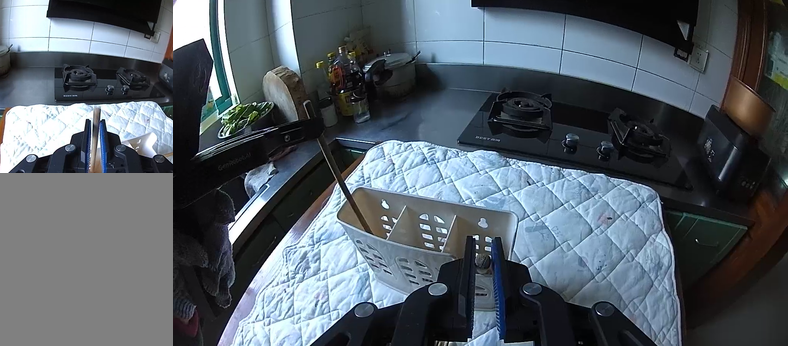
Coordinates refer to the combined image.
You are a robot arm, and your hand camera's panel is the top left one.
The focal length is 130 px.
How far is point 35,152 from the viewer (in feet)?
1.031

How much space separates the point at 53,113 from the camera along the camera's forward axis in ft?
1.557

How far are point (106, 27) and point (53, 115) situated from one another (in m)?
0.789

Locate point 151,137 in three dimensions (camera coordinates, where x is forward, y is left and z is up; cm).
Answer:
(25.4, -15.4, -12.1)

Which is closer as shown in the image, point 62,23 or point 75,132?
point 75,132

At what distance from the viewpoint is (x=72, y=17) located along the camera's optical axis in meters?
0.774

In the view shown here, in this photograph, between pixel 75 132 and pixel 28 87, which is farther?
pixel 28 87

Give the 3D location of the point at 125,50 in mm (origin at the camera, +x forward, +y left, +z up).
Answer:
(1056, -342, 319)

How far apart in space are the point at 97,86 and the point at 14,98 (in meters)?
0.481

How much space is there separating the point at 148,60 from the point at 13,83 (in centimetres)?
119.3

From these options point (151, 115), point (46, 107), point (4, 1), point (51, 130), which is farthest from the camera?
point (4, 1)

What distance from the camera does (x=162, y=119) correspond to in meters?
0.514

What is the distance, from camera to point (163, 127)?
0.467m

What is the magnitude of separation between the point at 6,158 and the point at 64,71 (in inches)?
23.27

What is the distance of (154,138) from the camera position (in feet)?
0.813

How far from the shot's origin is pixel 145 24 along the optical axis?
895mm

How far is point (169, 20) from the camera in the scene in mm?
960
